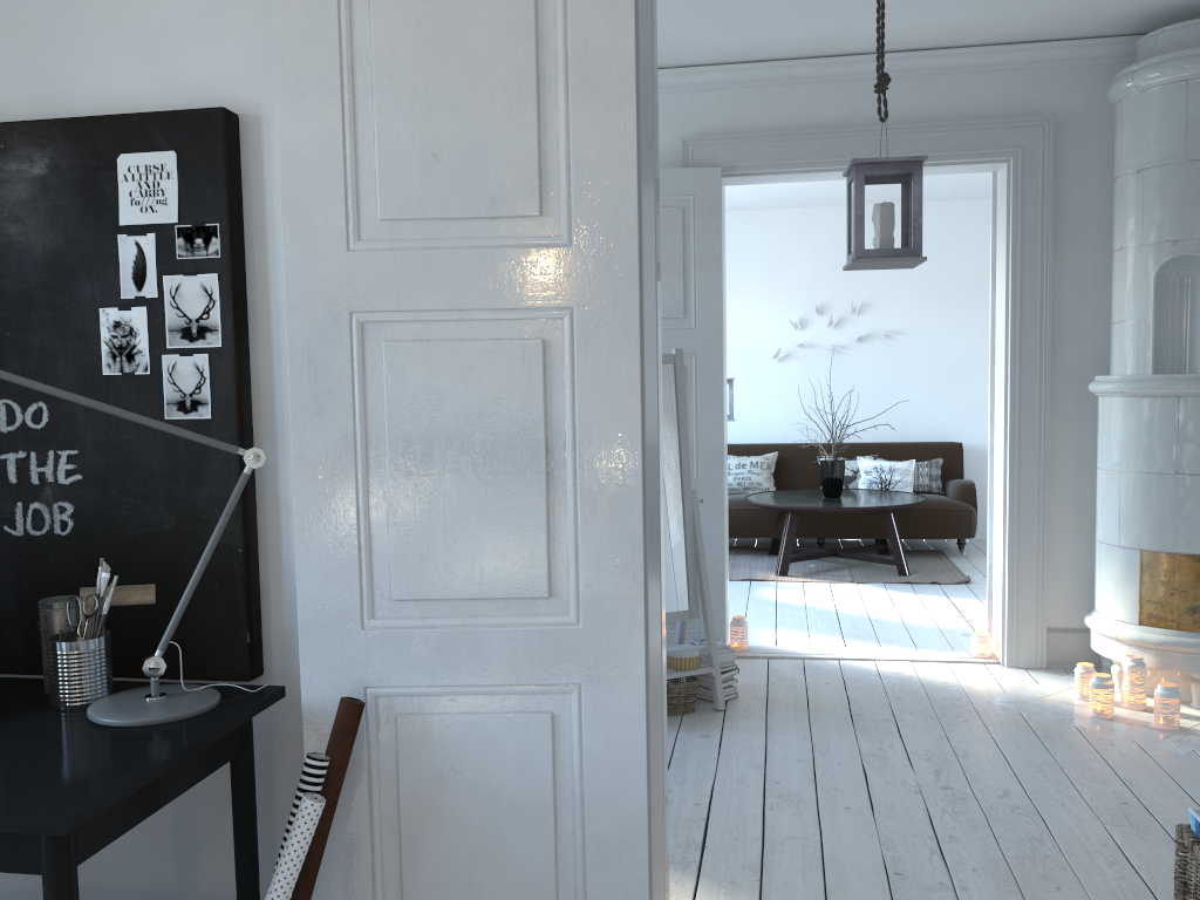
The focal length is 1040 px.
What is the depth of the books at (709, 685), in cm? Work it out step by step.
Edge pixels: (699, 685), (738, 683)
Actual span ≈ 16.9 cm
Span in pixels = √((738 - 699)² + (685 - 683)²) = 39 px
Depth = focal length × actual span / span in pixels = 1040 × 16.9 / 39 = 450.7 cm
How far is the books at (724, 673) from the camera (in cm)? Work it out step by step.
Edge pixels: (700, 679), (739, 669)
Actual span ≈ 17.2 cm
Span in pixels = √((739 - 700)² + (679 - 669)²) = 40 px
Depth = focal length × actual span / span in pixels = 1040 × 17.2 / 40 = 447.2 cm
